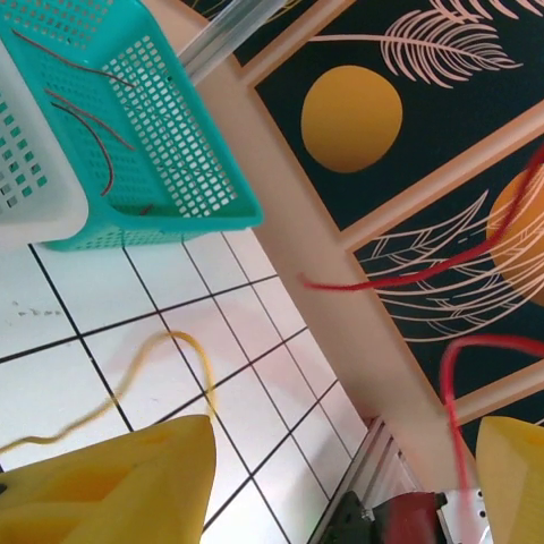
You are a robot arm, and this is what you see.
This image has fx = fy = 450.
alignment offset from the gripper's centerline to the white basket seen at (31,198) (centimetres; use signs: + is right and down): [-22.4, 2.1]
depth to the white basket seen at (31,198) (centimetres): 32.0
